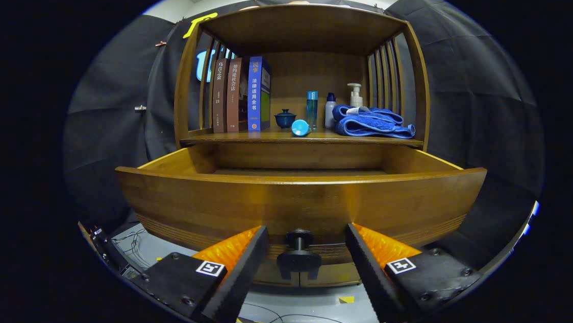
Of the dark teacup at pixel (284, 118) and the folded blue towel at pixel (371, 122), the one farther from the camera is the dark teacup.
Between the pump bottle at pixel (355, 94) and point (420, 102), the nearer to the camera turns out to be point (420, 102).
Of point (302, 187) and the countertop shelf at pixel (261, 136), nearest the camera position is point (302, 187).
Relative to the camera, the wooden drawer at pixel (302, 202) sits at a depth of 0.14 m.
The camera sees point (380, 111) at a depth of 0.33 m.
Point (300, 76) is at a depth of 0.56 m.
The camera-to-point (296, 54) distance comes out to 0.53 m.
